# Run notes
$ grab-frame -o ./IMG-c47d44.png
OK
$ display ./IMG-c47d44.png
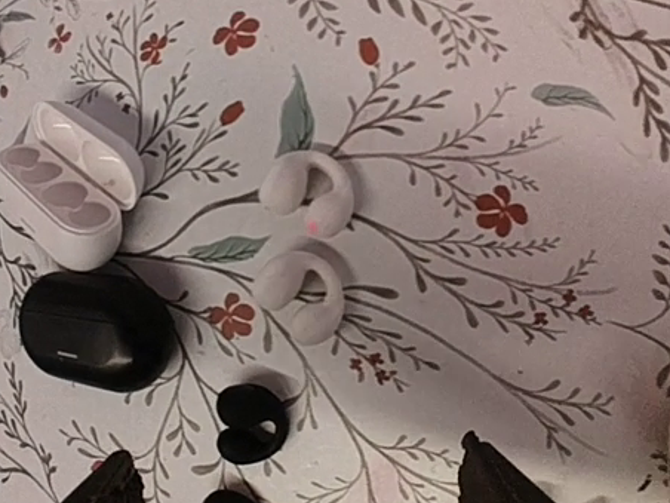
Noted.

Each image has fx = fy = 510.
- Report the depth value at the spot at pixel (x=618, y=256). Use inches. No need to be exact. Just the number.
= 5
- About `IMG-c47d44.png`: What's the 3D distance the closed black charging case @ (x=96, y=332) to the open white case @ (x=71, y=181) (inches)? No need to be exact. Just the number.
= 2
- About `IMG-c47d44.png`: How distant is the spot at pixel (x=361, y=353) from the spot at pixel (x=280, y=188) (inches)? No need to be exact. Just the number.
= 2
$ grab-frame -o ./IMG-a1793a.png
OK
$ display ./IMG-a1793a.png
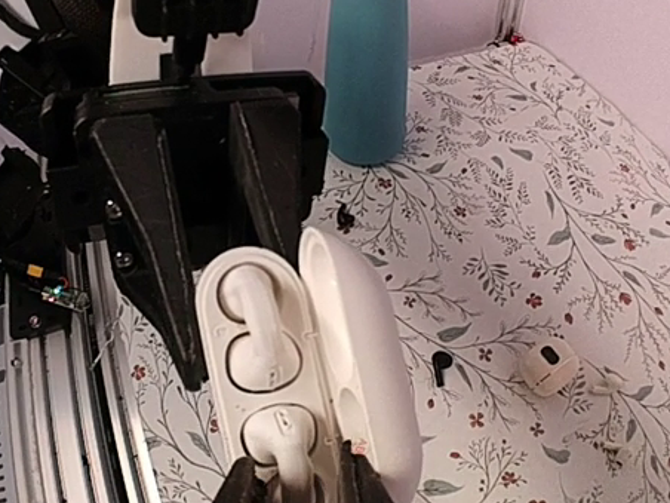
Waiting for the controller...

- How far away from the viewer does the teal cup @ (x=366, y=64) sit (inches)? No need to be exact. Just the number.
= 19
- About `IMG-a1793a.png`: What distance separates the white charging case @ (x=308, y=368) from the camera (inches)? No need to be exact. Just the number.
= 4
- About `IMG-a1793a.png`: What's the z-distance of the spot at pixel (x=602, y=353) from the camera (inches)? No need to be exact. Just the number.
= 17
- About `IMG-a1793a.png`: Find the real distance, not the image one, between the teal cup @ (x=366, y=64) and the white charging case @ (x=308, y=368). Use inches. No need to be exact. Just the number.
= 17
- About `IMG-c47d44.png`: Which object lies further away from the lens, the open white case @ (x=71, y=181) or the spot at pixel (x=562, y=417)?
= open white case @ (x=71, y=181)
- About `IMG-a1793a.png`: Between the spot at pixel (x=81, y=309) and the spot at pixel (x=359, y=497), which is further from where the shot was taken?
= spot at pixel (x=81, y=309)
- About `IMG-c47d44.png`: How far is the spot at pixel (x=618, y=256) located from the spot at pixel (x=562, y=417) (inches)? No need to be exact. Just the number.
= 2
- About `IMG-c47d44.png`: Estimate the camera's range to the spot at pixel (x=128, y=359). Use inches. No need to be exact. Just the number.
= 6
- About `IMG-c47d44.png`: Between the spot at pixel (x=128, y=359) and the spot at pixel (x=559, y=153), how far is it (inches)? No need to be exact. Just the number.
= 6
